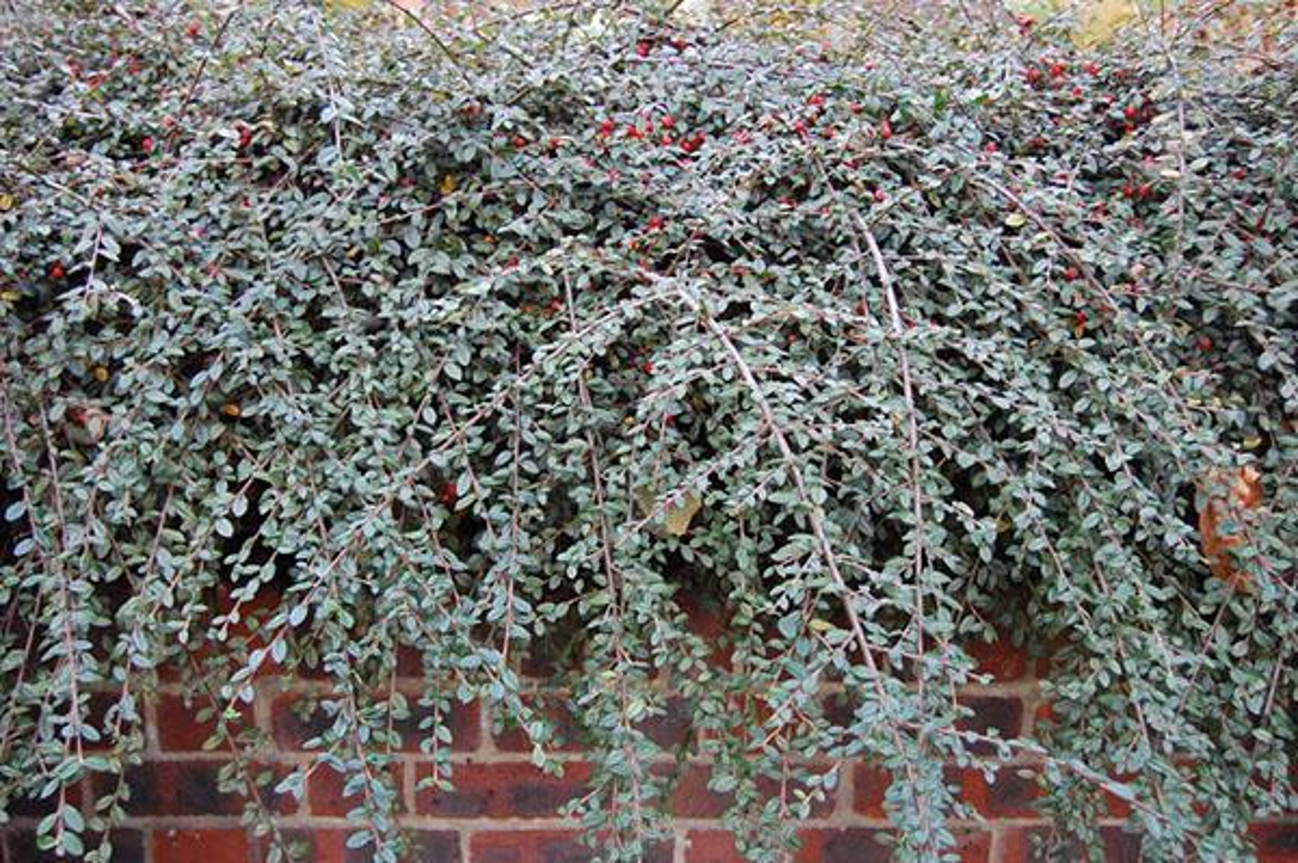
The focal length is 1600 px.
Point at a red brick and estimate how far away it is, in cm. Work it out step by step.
Position in the image: (407, 727)
Opposite edges: (271, 719), (477, 727)
Apparent span = sqrt((477 - 271)**2 + (727 - 719)**2) = 206 px
True span ~ 21.5 cm
Depth = focal length * true span / apparent span = 1600 * 21.5 / 206 = 167.0 cm
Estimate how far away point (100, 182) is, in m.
1.624
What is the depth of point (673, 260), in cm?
164.8
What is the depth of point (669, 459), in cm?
150.8
